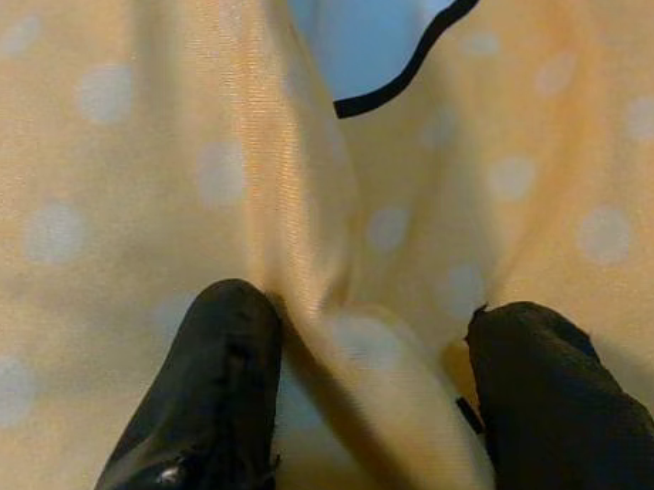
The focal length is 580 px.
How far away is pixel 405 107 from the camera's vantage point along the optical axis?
0.454 feet

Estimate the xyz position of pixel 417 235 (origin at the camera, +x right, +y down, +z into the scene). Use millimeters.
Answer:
(19, -2, 120)

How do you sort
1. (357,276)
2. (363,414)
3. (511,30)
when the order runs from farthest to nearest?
(511,30) → (357,276) → (363,414)

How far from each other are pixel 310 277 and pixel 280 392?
0.75 inches

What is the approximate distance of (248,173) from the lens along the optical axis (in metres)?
0.103

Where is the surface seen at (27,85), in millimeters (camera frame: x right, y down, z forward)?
(-59, -31, 116)

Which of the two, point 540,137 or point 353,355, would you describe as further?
point 540,137

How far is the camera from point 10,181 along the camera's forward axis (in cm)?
10.9

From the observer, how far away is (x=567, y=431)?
0.217ft

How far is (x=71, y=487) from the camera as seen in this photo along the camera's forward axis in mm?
87

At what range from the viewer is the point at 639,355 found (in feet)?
0.323

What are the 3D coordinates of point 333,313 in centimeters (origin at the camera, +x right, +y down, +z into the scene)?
(0.1, 1.1, 9.1)

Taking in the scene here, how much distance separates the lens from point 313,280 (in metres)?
0.092

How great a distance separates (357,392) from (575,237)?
5.5cm

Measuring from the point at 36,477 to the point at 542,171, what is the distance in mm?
108

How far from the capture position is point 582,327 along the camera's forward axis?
0.102 metres

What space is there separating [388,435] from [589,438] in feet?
0.090

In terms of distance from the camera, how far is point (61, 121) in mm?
111

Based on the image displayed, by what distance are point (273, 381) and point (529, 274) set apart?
0.056 meters

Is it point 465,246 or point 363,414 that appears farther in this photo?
point 465,246

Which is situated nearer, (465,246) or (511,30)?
(465,246)

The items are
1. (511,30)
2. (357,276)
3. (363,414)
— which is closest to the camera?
(363,414)

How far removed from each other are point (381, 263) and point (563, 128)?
48 millimetres
